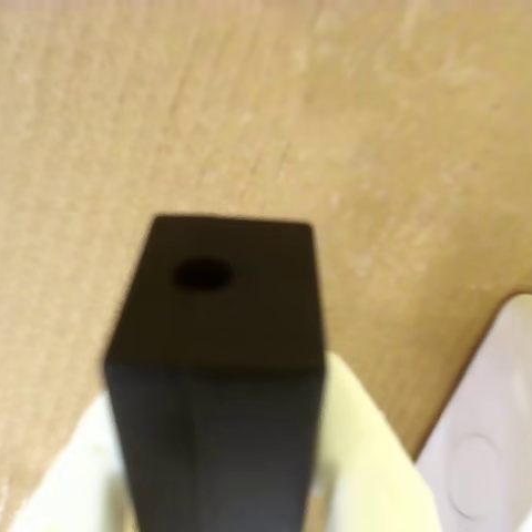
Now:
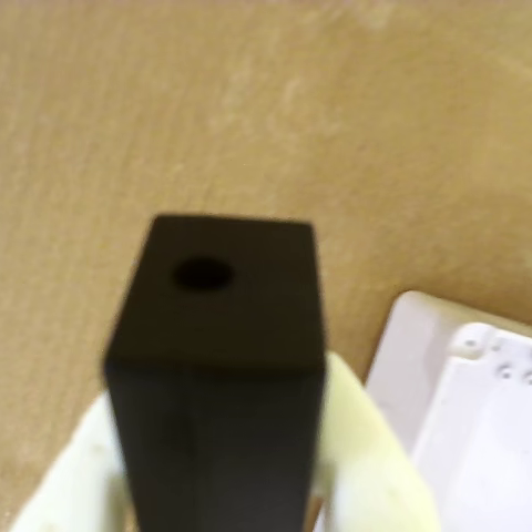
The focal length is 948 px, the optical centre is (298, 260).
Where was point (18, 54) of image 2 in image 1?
out of view
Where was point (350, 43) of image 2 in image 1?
out of view
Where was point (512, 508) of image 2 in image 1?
out of view
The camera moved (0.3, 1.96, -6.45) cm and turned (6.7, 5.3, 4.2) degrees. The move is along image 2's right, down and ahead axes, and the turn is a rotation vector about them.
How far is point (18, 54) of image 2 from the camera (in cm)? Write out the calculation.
Match in image 1: out of view, so can't triangulate
Depth by eye ~ 22.5 cm
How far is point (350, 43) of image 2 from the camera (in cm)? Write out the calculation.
Match in image 1: out of view, so can't triangulate
Depth by eye ~ 25.0 cm
